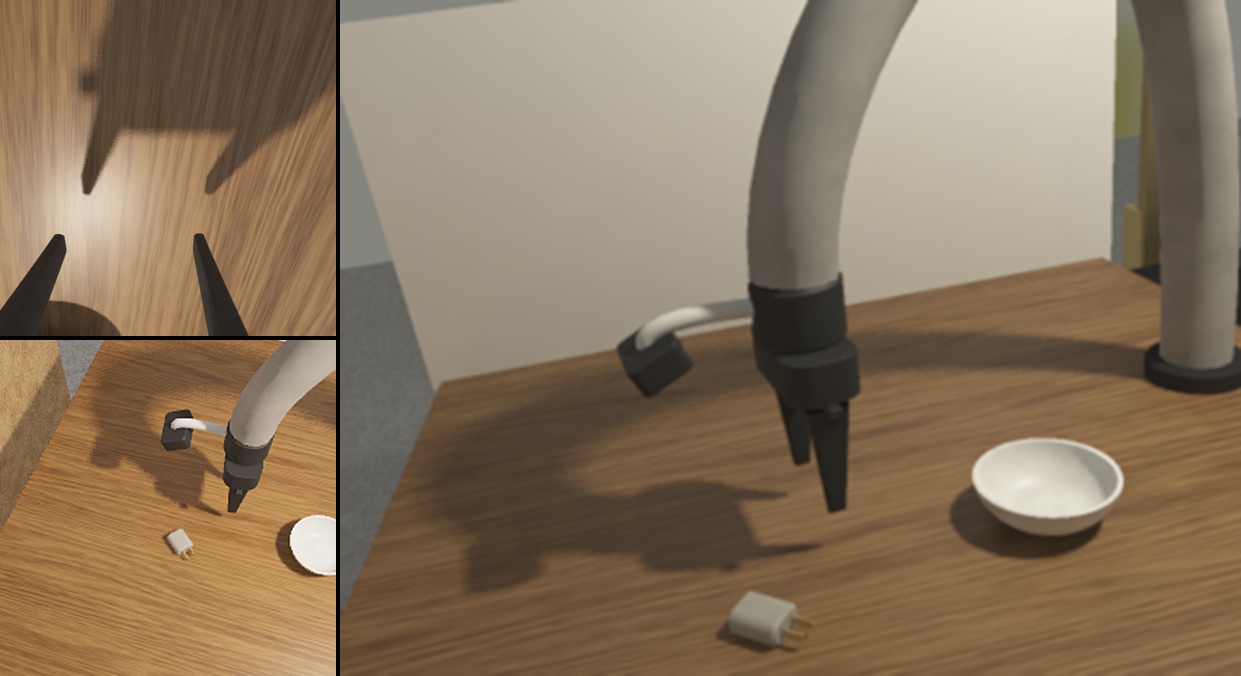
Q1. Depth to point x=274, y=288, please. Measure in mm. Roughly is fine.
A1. 207mm.

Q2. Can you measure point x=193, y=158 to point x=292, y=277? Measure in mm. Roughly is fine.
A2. 125mm.

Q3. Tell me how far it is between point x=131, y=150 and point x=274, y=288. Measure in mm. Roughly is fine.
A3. 154mm.

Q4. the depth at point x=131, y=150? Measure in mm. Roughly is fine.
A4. 156mm.

